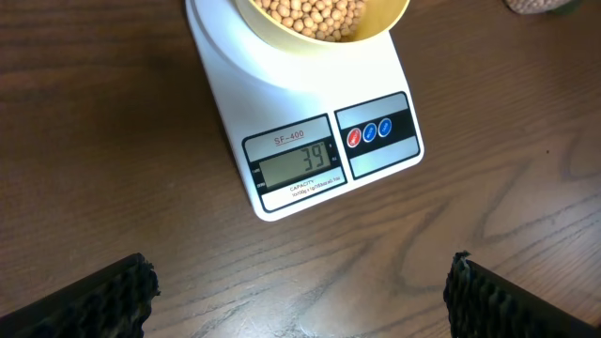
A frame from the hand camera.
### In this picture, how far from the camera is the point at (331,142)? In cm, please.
about 22.9 centimetres

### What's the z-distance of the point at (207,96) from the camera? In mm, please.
about 225 millimetres

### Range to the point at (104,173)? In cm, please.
about 20.1 centimetres

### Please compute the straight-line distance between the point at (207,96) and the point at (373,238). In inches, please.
about 6.8 inches

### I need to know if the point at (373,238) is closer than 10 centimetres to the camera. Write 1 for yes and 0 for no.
0

